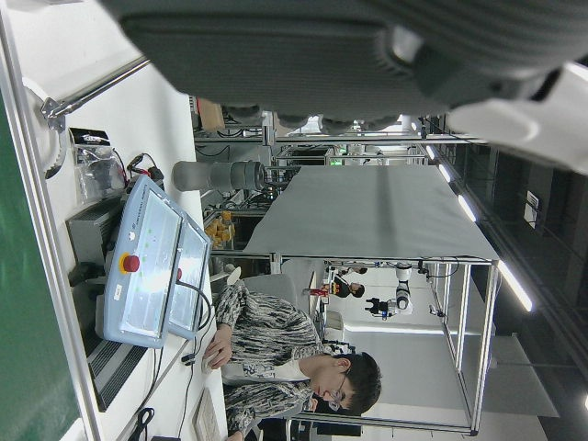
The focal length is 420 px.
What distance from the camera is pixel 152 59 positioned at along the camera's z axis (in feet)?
0.289

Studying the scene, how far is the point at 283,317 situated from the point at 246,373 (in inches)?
9.55

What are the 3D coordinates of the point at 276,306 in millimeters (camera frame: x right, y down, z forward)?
(-76, 344, 1665)

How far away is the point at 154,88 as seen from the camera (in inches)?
39.57

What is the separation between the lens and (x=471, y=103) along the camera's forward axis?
0.281 feet

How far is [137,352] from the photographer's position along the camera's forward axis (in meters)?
0.829

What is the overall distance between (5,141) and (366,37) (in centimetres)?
34.2

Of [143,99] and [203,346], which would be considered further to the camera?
[203,346]

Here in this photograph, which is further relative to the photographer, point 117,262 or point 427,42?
point 117,262

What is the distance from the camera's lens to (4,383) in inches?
10.96

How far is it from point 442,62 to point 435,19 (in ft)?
0.035

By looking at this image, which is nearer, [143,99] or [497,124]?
[497,124]

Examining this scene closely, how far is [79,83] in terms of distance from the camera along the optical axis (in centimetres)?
73.0

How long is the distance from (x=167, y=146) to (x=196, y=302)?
0.404 meters

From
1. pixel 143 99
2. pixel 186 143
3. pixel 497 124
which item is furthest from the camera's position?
pixel 186 143

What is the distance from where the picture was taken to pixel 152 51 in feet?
0.282

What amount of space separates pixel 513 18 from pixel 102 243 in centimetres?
75.6

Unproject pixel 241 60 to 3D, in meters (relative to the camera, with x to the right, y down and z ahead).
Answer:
(-0.011, -0.031, 0.084)

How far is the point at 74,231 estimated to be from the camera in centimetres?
70.9

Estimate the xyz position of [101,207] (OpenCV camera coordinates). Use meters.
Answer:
(-0.348, -0.021, 0.763)

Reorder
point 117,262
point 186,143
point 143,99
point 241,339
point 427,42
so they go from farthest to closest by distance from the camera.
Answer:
point 241,339, point 186,143, point 143,99, point 117,262, point 427,42

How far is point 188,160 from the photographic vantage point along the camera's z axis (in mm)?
1186
